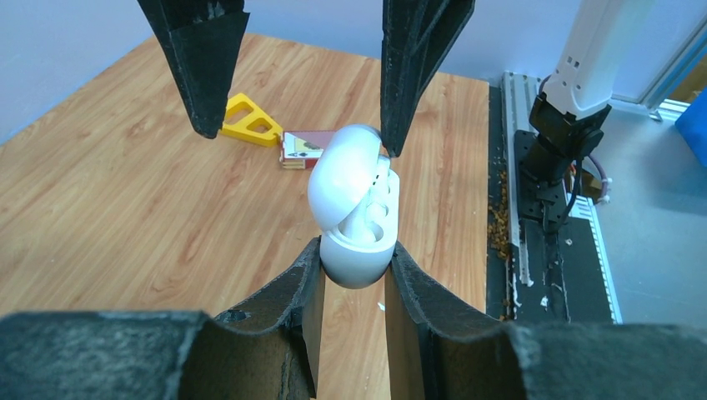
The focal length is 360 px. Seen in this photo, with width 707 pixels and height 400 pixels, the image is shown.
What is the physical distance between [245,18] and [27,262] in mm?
427

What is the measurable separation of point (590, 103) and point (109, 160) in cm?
65.1

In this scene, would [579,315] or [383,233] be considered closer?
[383,233]

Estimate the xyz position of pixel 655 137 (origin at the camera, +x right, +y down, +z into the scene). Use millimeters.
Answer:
(557, -123, 670)

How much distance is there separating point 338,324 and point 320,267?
4.6cm

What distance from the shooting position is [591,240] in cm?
49.8

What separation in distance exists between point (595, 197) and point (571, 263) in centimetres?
15.0

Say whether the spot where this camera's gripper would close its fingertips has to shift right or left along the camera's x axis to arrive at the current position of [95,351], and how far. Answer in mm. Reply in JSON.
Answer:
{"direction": "left", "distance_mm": 22}

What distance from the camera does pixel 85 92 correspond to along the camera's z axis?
61.0 centimetres

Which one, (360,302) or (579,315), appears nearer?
(360,302)

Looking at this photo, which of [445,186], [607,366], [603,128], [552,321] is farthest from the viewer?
[603,128]

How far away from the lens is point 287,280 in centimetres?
9.5

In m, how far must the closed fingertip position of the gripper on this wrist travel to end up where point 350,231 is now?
0.042

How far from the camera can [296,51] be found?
0.757 meters

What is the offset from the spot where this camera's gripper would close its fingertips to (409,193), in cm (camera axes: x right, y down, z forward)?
(7.4, -3.1, 38.0)

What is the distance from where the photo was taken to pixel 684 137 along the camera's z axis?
26.54 inches

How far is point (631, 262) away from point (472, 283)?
0.768 feet

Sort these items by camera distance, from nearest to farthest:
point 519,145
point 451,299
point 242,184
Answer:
point 451,299
point 242,184
point 519,145

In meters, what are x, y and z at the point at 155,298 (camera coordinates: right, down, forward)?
(-0.226, 0.106, 0.395)

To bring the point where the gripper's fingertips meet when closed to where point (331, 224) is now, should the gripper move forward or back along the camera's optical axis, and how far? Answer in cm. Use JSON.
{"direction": "back", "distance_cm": 4.4}

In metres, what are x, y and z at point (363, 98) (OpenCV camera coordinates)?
(0.007, -0.194, 0.670)

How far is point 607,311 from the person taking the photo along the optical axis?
1.410ft

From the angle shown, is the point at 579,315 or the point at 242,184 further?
the point at 242,184

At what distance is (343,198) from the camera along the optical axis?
103 mm

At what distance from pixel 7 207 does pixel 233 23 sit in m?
0.486

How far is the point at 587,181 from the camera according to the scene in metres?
0.570

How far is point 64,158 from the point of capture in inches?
20.14
